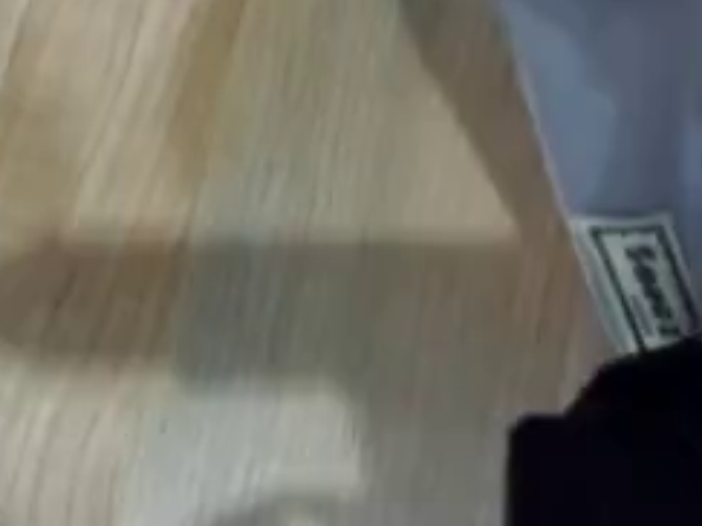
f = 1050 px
The distance from the camera to pixel (602,484) comes out to fourteen centimetres.
distance from pixel (128,304) to pixel (226,391) is roughly three centimetres
The distance from the camera to pixel (223,223) is twenty-four centimetres.
Pixel (145,426) has a depth from the camera of twenty-four centimetres.
